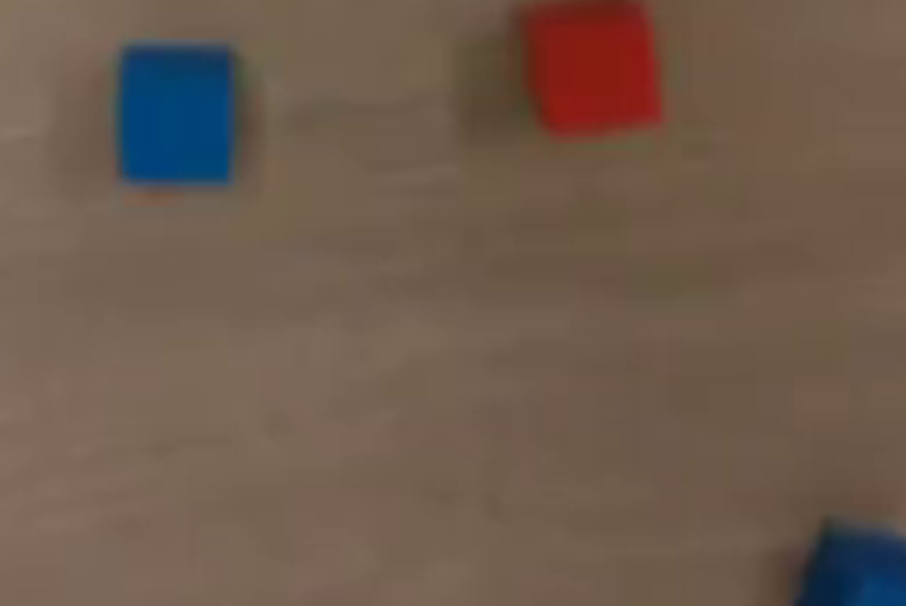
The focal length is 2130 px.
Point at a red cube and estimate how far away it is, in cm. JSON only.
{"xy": [592, 71], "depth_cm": 47.5}
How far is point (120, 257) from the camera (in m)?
0.512
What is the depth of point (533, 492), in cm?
52.6
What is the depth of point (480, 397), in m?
0.520
